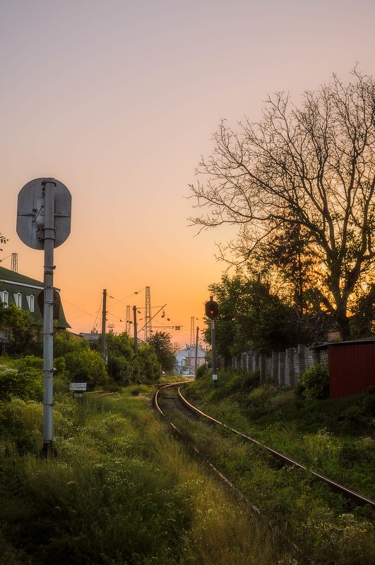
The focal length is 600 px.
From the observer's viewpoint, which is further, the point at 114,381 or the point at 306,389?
the point at 114,381

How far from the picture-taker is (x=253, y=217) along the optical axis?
85.0 ft

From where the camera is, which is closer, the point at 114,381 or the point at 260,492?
the point at 260,492

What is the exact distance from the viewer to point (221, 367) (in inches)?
2313

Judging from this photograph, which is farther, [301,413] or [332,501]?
[301,413]

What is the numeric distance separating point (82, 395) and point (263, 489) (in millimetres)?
12649

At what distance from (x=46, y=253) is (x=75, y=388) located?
39.2 ft

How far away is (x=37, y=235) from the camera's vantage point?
9.62m

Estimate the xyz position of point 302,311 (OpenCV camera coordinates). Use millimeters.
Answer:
(5984, 1505, 30938)

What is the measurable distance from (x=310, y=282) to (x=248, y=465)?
17871mm

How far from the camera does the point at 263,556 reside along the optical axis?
18.6ft

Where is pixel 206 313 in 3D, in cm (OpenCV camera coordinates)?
(109, 178, 3412)

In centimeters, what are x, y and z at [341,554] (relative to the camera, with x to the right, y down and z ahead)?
(168, 296, 648)

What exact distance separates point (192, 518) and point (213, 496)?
0.81m

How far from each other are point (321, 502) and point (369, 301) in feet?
59.2

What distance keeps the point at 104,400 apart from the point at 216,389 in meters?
13.0

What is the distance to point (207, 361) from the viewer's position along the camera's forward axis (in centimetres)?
6412

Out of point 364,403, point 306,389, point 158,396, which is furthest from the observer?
point 158,396

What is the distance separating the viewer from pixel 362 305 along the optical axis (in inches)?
1035

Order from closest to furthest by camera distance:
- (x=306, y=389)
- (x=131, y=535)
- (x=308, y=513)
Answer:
(x=131, y=535) → (x=308, y=513) → (x=306, y=389)

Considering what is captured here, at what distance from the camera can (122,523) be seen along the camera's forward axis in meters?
6.61

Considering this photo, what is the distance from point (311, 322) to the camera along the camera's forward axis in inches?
1162

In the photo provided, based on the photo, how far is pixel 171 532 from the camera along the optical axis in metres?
6.95
